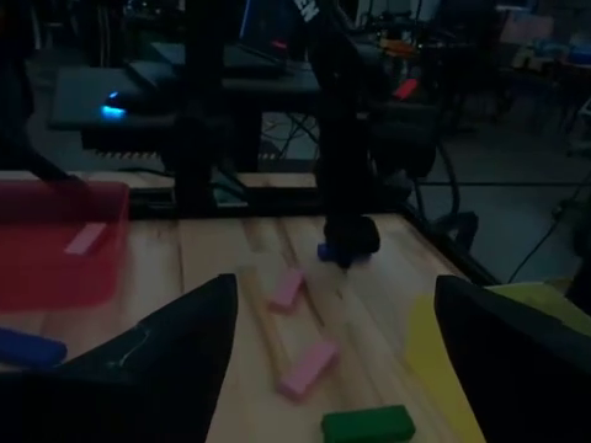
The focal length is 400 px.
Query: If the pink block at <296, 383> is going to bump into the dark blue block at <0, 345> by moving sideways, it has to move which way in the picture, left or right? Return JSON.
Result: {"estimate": "left"}
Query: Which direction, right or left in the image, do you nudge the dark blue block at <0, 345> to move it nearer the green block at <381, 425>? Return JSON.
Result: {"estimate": "right"}
